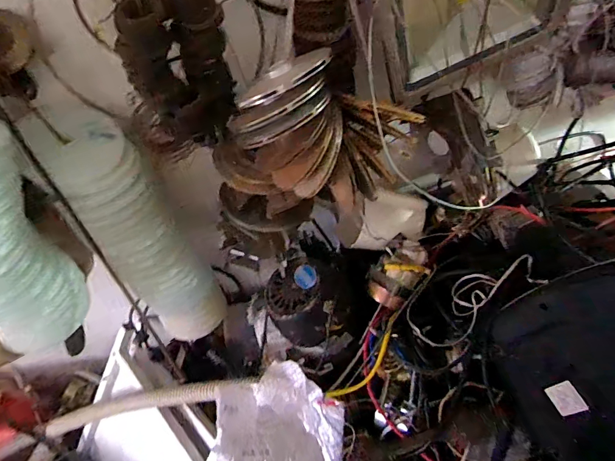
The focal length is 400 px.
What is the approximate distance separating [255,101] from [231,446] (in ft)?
1.58

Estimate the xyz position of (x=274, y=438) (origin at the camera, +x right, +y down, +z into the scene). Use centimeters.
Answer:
(-4.9, 31.6, 61.3)

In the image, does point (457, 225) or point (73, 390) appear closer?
point (457, 225)

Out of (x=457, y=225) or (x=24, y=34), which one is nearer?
(x=24, y=34)

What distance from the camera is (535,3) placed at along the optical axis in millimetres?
429

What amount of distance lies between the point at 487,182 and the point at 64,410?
1.07 m

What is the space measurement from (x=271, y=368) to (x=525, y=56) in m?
0.61

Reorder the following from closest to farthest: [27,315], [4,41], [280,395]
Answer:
1. [4,41]
2. [27,315]
3. [280,395]

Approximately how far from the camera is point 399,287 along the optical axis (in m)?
0.64

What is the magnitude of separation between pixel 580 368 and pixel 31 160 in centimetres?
68.8

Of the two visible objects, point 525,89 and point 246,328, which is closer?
point 525,89

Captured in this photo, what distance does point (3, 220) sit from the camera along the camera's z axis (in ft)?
1.37

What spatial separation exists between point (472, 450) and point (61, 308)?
57.1 centimetres

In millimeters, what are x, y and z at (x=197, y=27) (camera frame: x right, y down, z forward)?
(-105, -195, 393)

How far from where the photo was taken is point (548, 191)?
0.69 m

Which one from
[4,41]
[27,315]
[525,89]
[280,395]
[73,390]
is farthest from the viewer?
[73,390]

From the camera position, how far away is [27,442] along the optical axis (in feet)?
3.07

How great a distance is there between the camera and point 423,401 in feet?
1.94

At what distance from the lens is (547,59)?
1.725 feet

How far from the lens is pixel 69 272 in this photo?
0.52 m

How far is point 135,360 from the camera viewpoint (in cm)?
86.4

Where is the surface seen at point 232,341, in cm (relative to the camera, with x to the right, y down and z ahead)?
(-15.8, 23.5, 86.1)

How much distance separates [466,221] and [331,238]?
0.24 m
